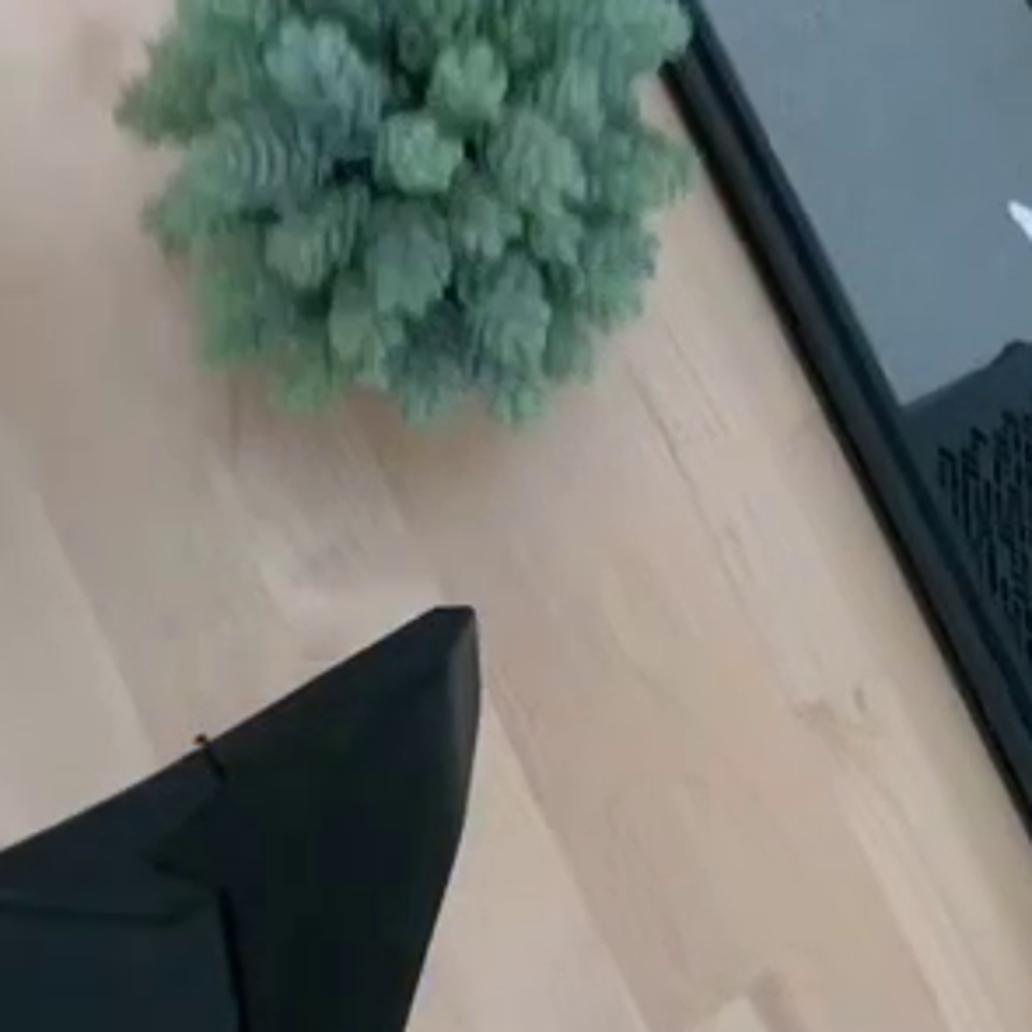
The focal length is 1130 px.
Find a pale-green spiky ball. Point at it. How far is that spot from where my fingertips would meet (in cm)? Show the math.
Where the fingertips would meet: pixel (773, 651), depth ~ 10.9 cm
Pale-green spiky ball: pixel (397, 68), depth ~ 27.5 cm
Forward = object depth - fingertip depth = 27.5 - 10.9 = 16.6 cm
Right of the fingertips ~ -7.6 cm
Down from the fingertips ~ -11.4 cm
Distance = sqrt(forward**2 + right**2 + down**2) = sqrt(16.6**2 + (-7.6)**2 + (-11.4)**2) = 21.5 cm
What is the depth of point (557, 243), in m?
0.290
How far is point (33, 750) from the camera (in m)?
0.321
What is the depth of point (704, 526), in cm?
40.4
